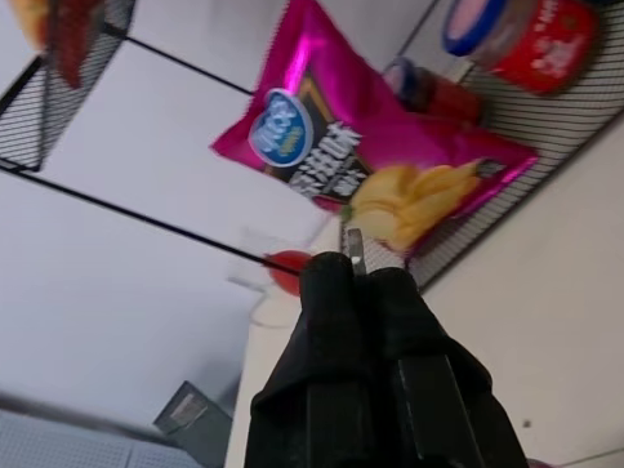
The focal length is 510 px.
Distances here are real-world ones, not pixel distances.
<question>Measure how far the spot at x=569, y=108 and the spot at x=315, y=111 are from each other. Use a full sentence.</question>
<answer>Taking depth into account, the spot at x=569, y=108 and the spot at x=315, y=111 are 6.5 in apart.</answer>
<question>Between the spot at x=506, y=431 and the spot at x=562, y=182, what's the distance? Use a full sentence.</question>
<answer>The spot at x=506, y=431 and the spot at x=562, y=182 sit about 11.5 in from each other.</answer>
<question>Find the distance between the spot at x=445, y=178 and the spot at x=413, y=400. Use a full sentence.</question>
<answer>The Euclidean distance from the spot at x=445, y=178 to the spot at x=413, y=400 measures 12.1 in.</answer>
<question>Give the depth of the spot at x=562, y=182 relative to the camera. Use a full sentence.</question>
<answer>In camera coordinates, the spot at x=562, y=182 has a depth of 12.5 in.</answer>
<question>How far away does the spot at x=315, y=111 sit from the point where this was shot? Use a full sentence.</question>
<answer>The spot at x=315, y=111 appears at a camera distance of 13.5 in.</answer>
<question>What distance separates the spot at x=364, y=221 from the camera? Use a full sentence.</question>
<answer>In this image, the depth of the spot at x=364, y=221 is roughly 15.4 in.</answer>
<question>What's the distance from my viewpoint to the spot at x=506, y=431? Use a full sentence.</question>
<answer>The camera is separated from the spot at x=506, y=431 by 2.5 in.</answer>
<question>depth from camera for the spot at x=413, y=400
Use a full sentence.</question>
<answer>Looking through the camera, the spot at x=413, y=400 is about 2.4 in away.</answer>
